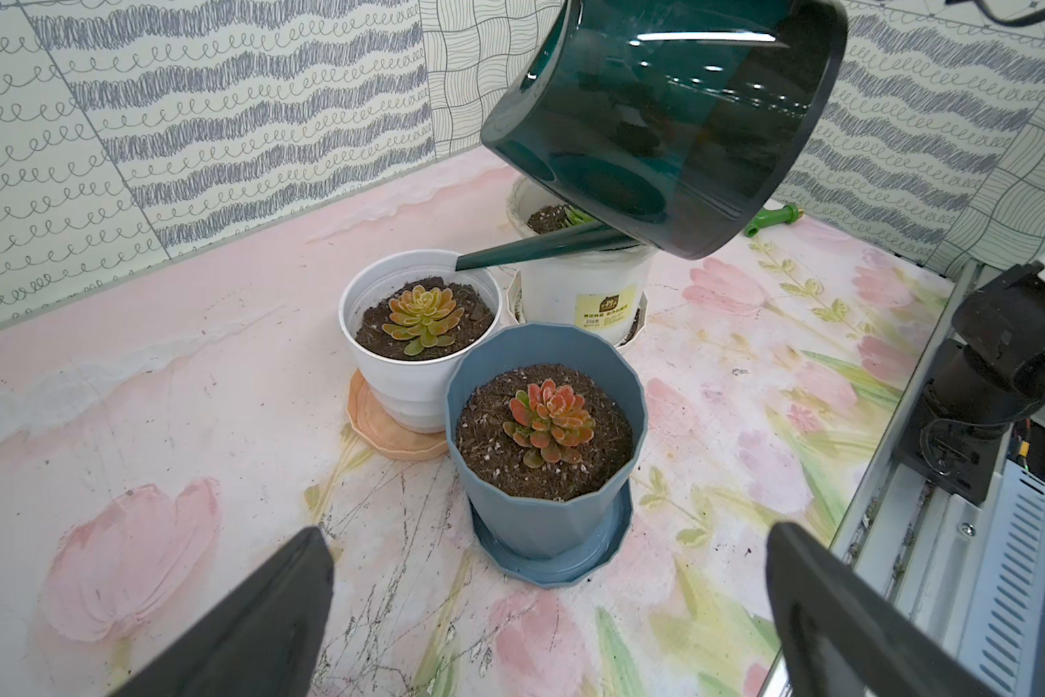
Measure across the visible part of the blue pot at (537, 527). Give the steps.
Physical size ≈ 13.9 cm
Opposite edges: (453, 376), (622, 487)
Size in the image = √((622 - 453)² + (487 - 376)²) = 202 px
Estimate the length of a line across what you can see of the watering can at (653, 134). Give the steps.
Physical size ≈ 15.9 cm
Opposite edges: (525, 72), (771, 192)
Size in the image = √((771 - 525)² + (192 - 72)²) = 274 px
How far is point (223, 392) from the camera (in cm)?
44.8
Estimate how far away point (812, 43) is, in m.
0.228
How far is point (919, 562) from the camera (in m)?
0.368
